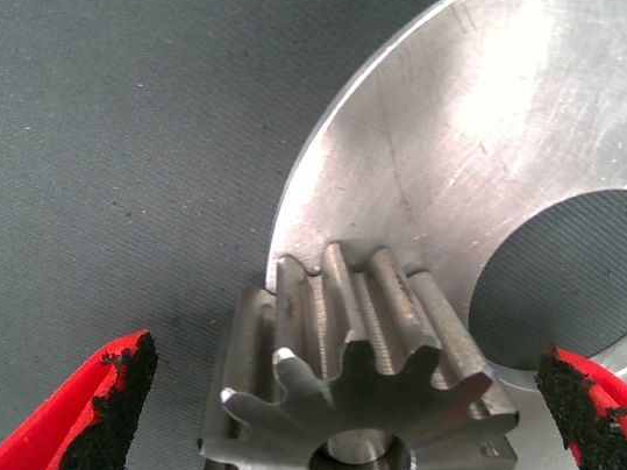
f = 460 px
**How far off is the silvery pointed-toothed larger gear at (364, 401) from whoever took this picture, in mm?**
About 68 millimetres.

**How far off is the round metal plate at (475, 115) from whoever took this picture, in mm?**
About 82 millimetres.

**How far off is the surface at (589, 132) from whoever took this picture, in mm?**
About 84 millimetres.

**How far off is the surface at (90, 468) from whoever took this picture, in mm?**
About 69 millimetres.

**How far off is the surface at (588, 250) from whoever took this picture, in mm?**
About 103 millimetres.

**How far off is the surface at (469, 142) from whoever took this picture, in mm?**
About 84 millimetres.

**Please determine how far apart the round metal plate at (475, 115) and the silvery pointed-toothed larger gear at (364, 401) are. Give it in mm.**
About 53 millimetres.

